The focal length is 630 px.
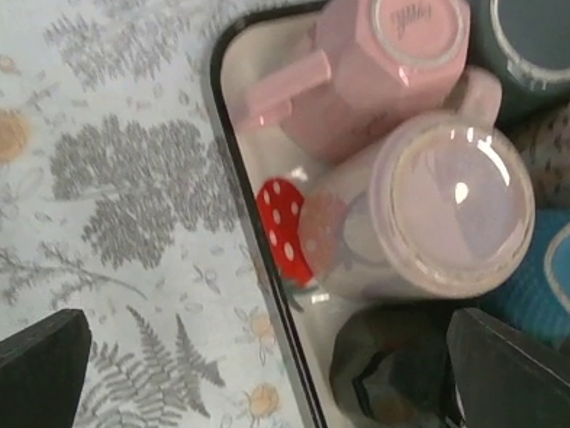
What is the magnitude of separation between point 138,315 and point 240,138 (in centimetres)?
12.0

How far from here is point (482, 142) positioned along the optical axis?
11.24 inches

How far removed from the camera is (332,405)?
364 millimetres

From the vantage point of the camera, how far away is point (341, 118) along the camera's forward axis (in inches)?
13.12

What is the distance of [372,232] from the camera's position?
275mm

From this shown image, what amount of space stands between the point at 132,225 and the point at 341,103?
0.453 feet

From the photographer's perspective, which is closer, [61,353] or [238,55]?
[61,353]

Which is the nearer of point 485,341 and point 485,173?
point 485,341

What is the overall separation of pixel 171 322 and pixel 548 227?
0.209 metres

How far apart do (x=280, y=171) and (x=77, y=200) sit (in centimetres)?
12.0

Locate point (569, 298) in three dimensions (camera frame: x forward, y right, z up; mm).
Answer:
(299, 137, -41)

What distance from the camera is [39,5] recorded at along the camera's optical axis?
36.6cm

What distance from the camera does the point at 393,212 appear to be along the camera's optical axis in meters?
0.271

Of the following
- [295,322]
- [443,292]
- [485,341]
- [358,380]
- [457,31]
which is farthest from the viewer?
[295,322]

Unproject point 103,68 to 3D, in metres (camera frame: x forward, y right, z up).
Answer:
(0.369, -0.107, 0.085)

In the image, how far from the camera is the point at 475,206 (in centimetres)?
28.1

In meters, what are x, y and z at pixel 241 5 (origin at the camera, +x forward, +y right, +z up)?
(0.397, -0.027, 0.131)

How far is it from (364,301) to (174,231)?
0.389 feet

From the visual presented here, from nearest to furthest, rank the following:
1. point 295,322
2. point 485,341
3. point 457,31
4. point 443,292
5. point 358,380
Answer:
1. point 485,341
2. point 443,292
3. point 457,31
4. point 358,380
5. point 295,322

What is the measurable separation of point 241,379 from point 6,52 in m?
0.231

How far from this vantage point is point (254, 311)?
0.369 m

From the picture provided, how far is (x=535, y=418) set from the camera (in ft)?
0.329

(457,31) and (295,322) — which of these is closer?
(457,31)
